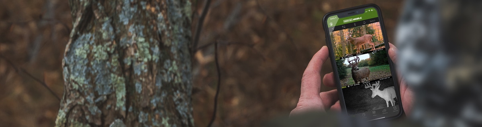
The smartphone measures 72 millimeters across.
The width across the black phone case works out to 78 millimeters.
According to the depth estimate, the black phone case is 904 millimeters from the camera.
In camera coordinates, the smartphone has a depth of 912 millimeters.
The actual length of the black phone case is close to 150 millimeters.
